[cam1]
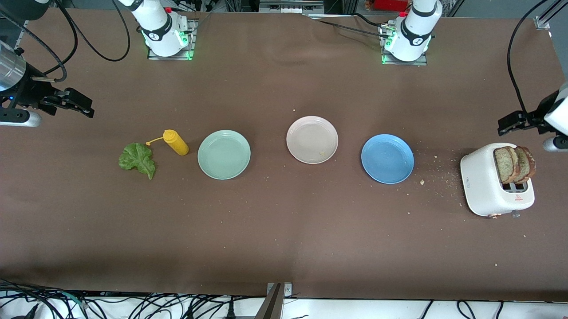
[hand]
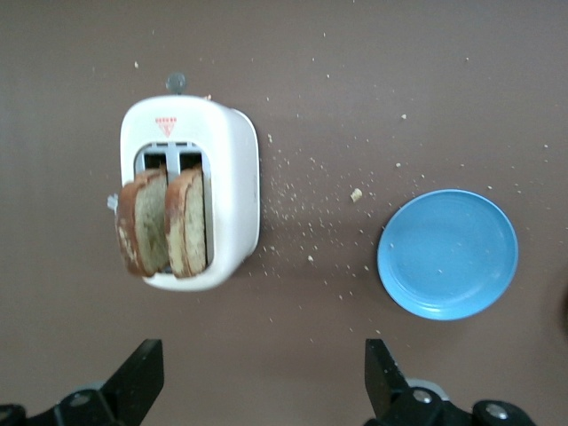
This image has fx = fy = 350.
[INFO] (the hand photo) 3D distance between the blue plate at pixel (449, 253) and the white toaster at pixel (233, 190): 34.2 centimeters
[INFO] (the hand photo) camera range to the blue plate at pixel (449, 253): 51.6 centimeters
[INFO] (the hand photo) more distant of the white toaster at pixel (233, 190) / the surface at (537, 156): the surface at (537, 156)
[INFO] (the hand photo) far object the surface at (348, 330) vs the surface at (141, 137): the surface at (348, 330)
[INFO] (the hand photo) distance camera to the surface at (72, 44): 52.4 centimeters
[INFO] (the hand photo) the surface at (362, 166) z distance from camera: 51.3 centimeters
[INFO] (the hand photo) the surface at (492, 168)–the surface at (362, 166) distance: 18.7 centimeters
